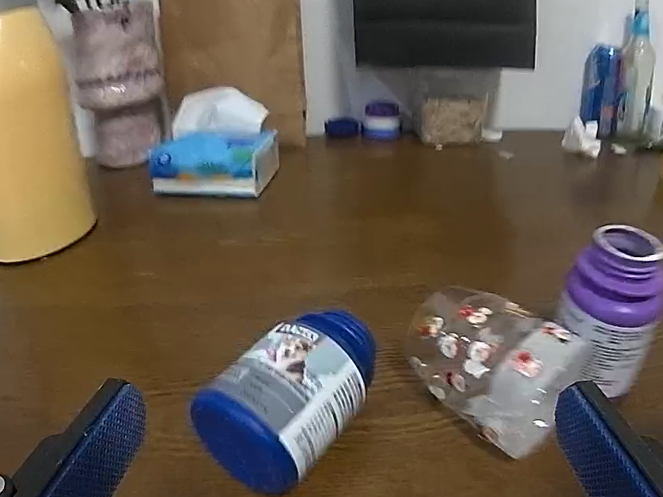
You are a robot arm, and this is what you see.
[request] the blue-capped jar at pixel x=288, y=396, width
[reply] 2.4 inches.
[request] distance from the purple-lidded jar at pixel x=613, y=300 to the blue-capped jar at pixel x=288, y=396?
[reply] 7.0 inches.
